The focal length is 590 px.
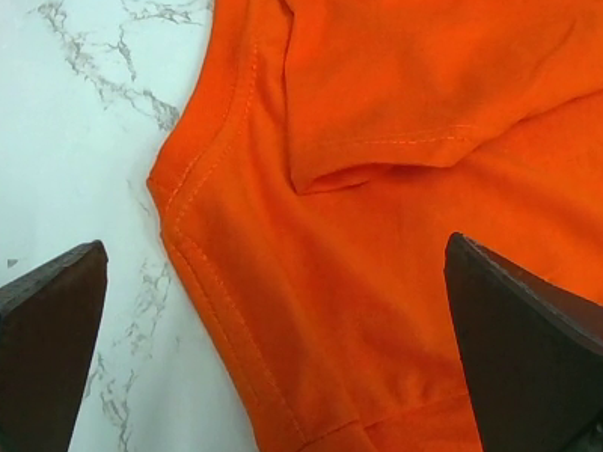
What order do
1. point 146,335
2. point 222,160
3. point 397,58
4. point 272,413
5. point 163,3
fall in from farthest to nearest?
point 163,3 → point 397,58 → point 222,160 → point 146,335 → point 272,413

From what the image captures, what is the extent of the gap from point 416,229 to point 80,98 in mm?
162

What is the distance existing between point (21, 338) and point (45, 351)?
0.037 ft

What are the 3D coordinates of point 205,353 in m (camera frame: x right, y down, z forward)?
(-0.035, 0.046, 0.217)

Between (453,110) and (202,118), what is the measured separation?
0.349ft

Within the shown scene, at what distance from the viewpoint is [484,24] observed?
10.81 inches

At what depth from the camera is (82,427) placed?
0.672ft

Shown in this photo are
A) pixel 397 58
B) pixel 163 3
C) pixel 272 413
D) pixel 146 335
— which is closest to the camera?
pixel 272 413

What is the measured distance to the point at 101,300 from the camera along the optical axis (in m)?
0.145

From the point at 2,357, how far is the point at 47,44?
0.759 ft

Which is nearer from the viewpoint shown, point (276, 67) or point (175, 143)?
point (175, 143)

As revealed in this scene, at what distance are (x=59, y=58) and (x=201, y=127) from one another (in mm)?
88

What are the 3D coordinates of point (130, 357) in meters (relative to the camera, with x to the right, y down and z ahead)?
(-0.062, 0.047, 0.215)

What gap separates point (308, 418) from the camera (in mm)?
190

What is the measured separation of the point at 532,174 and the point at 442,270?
59 mm

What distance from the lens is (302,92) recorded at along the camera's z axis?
0.260 metres

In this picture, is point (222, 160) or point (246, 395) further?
point (222, 160)

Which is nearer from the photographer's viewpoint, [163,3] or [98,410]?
[98,410]

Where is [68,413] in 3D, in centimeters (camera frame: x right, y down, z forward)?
(-4.9, 3.9, 12.4)

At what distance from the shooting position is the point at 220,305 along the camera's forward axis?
0.708 ft

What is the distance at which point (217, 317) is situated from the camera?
215mm

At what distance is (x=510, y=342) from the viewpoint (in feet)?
0.370

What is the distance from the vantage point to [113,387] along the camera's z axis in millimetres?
210
